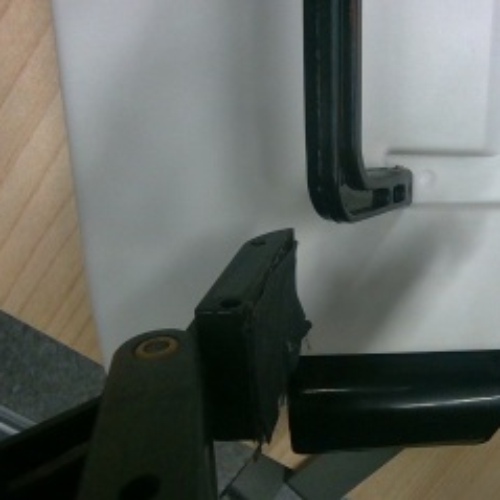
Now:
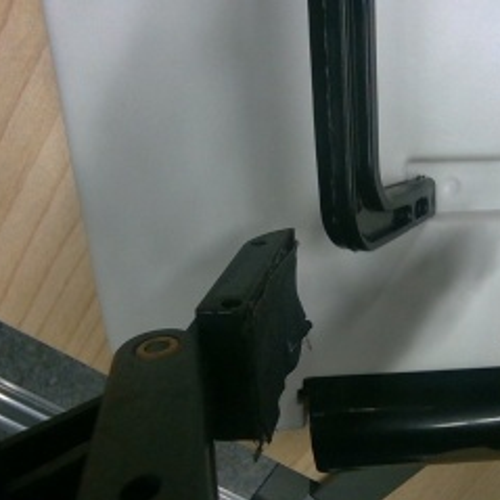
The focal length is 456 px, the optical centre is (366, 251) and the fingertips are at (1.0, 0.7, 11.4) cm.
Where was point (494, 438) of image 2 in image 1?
[465, 418]
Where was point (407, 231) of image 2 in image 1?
[386, 212]
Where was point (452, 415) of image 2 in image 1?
[427, 395]
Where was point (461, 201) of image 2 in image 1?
[436, 193]
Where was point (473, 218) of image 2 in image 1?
[448, 208]
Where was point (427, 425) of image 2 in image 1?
[404, 406]
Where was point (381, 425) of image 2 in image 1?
[360, 405]
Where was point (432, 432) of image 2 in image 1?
[407, 412]
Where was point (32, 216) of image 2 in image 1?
[21, 196]
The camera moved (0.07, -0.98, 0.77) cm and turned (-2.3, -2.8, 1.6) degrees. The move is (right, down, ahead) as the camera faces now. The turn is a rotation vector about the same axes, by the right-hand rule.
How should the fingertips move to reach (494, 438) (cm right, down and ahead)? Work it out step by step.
Same point in image 1: (465, 418)
Lens distortion: small
Without the rotation = (465, 418) rotated by (2.3, 2.8, -1.6) degrees = (491, 396)
Shift in y = 396 - 438 = -42 px
Pixels from centre = 396 - 251 = 145 px
Depth = (focal length * move down - pixels from centre * move ahead) / shift = (456 * (-0.98) - 145 * 0.77) / (-42) = (-446.88 - 111.65) / (-42) = -558.53 / (-42) = 13.3 cm
Right of the camera = (x - centre x) * depth / focal length = (494 - 366) * 13.3 / 456 = 3.7 cm
Down from the camera = (y - centre y) * depth / focal length = (438 - 251) * 13.3 / 456 = 5.5 cm
From the fingertips = (right, down, depth) - fingertips = (3.7, 5.5, 13.3) - (1.0, 0.7, 11.4) = (2.7, 4.8, 1.9) cm
Between the fingers? no
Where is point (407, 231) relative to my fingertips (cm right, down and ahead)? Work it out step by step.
Same point in image 1: (386, 212)
Lens distortion: small
Without the rotation = (386, 212) rotated by (2.3, 2.8, -1.6) degrees = (407, 192)
Shift in y = 192 - 231 = -39 px
Pixels from centre = 192 - 251 = -59 px
Depth = (focal length * move down - pixels from centre * move ahead) / shift = (456 * (-0.98) - (-59) * 0.77) / (-39) = (-446.88 - (-45.43)) / (-39) = -401.45 / (-39) = 10.3 cm
Right of the camera = (x - centre x) * depth / focal length = (407 - 366) * 10.3 / 456 = 0.9 cm
Down from the camera = (y - centre y) * depth / focal length = (231 - 251) * 10.3 / 456 = -0.5 cm
From the fingertips = (right, down, depth) - fingertips = (0.9, -0.5, 10.3) - (1.0, 0.7, 11.4) = (-0.1, -1.2, -1.1) cm
Between the fingers? maybe
